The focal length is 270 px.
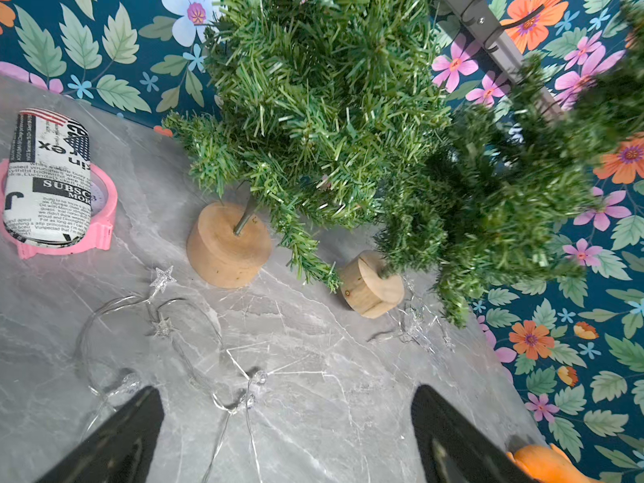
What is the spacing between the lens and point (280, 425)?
1.015 feet

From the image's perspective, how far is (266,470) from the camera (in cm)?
27.6

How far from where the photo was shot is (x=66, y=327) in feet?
0.766

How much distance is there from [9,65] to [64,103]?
0.257 feet

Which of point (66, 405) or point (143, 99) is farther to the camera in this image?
point (143, 99)

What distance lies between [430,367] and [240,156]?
0.513 metres

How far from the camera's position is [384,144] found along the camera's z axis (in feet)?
0.779

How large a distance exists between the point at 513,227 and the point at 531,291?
0.638 m

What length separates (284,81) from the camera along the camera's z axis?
0.207 m

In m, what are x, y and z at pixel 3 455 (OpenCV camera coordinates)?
(-0.231, 0.145, 0.172)

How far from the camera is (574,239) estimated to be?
0.731 m

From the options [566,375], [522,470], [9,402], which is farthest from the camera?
[566,375]

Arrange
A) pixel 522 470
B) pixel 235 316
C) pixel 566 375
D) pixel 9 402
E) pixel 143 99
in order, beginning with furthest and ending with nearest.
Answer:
pixel 566 375, pixel 143 99, pixel 235 316, pixel 9 402, pixel 522 470

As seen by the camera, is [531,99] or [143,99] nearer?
[531,99]

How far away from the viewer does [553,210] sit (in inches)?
10.41

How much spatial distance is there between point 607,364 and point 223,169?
0.874 metres

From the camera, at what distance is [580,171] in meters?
0.248

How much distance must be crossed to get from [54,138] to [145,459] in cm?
31.9

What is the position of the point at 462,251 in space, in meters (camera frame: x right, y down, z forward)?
(0.144, 0.010, 0.303)

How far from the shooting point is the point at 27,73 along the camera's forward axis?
1.174 feet

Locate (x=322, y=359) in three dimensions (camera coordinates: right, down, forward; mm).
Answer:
(-1, 161, 400)

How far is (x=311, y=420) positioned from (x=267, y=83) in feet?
1.135

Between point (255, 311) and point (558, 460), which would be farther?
point (558, 460)
